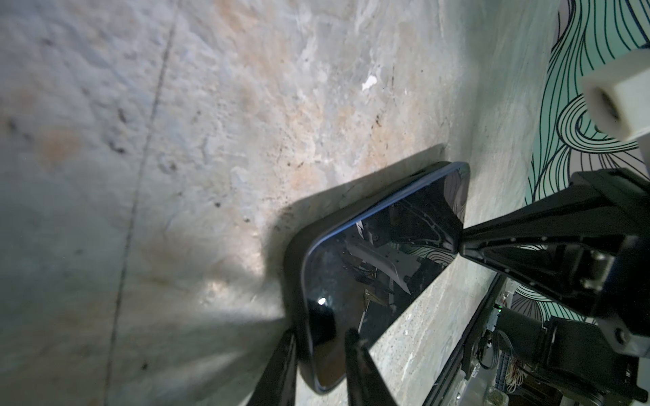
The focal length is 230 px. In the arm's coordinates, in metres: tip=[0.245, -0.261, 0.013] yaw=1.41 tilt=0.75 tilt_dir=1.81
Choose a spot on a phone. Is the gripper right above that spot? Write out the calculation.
Phone: pixel (364, 258)
Where the gripper would land: (318, 341)
Error right in the picture ≈ 0.023 m
Error up in the picture ≈ 0.029 m
Picture right, in the arm's axes = (cos(yaw), sin(yaw)) = (cos(1.41), sin(1.41)) = (0.160, 0.987)
Picture up, in the arm's axes = (-sin(yaw), cos(yaw)) = (-0.987, 0.160)
Move = error right * picture right + error up * picture up = 0.023 * (0.160, 0.987) + 0.029 * (-0.987, 0.160) = (-0.025, 0.027) m
New position = tip + move = (0.245, -0.261) + (-0.025, 0.027) = (0.220, -0.234) m
Length of the move = sqrt((-0.025)^2 + 0.027^2) = 0.037 m
Lined up (within 0.02 m)? 0.037 >= 0.02, so no
